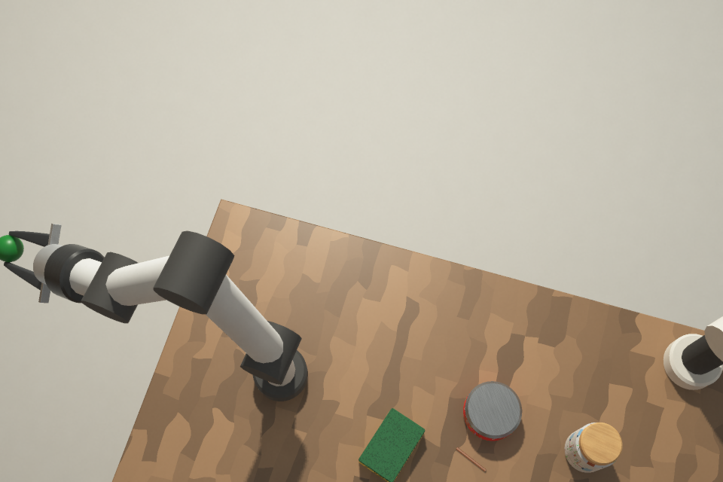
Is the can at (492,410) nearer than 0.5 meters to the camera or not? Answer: nope
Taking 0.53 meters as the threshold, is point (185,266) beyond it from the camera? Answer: yep
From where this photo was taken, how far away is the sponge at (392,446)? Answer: roughly 1.21 meters
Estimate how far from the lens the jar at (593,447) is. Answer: roughly 1.14 meters
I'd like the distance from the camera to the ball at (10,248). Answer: roughly 1.18 meters
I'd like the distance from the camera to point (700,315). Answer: roughly 2.18 meters
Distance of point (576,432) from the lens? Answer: roughly 1.19 meters
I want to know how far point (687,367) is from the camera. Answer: roughly 1.24 meters
